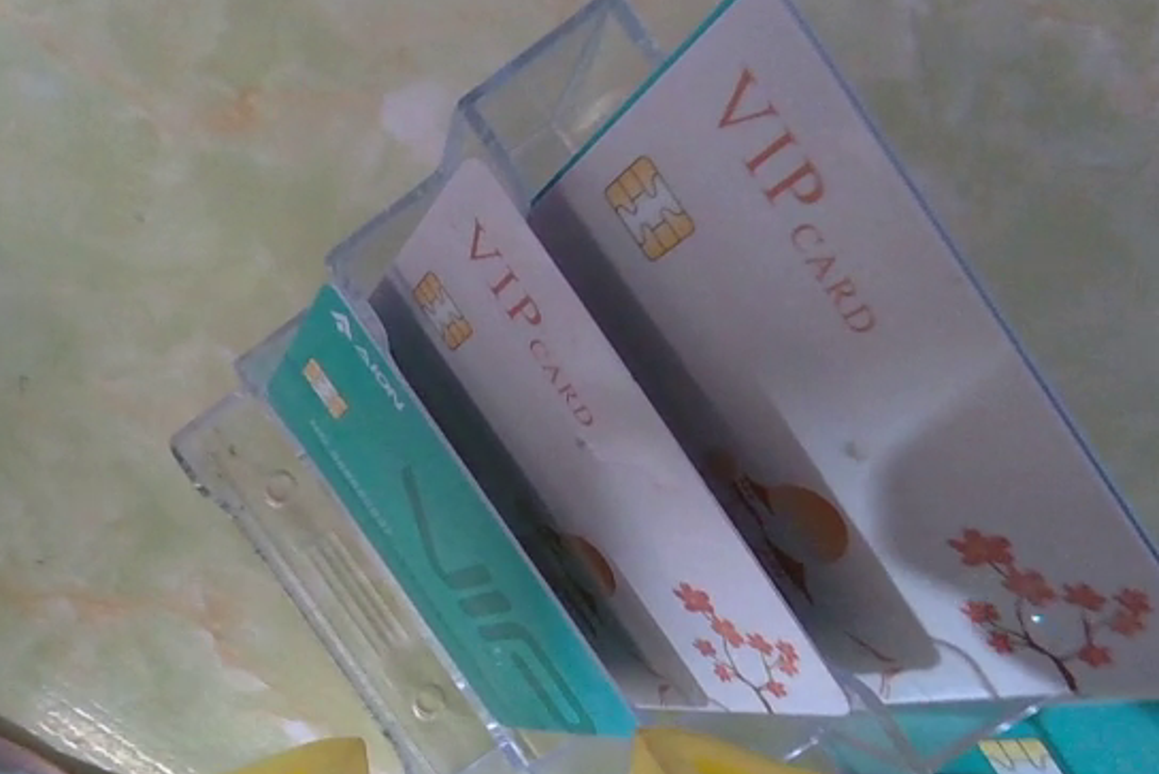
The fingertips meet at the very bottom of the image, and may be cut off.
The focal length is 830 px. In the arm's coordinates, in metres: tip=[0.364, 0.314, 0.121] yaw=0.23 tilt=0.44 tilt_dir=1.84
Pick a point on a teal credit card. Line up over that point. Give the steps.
Teal credit card: at (456, 553)
Where the gripper would land: (501, 656)
Error right in the image: about -0.007 m
Error up in the image: about 0.018 m
Image right, in the arm's axes = (cos(yaw), sin(yaw)) = (cos(0.23), sin(0.23)) = (0.974, 0.228)
Image up, in the arm's axes = (-sin(yaw), cos(yaw)) = (-0.228, 0.974)
Move = error right * image right + error up * image up = -0.007 * (0.974, 0.228) + 0.018 * (-0.228, 0.974) = (-0.011, 0.016) m
Goal = tip + move = (0.364, 0.314) + (-0.011, 0.016) = (0.353, 0.330) m
Length of the move = sqrt((-0.011)^2 + 0.016^2) = 0.019 m
Lined up before moving (within 0.02 m)? 0.019 < 0.02, so yes
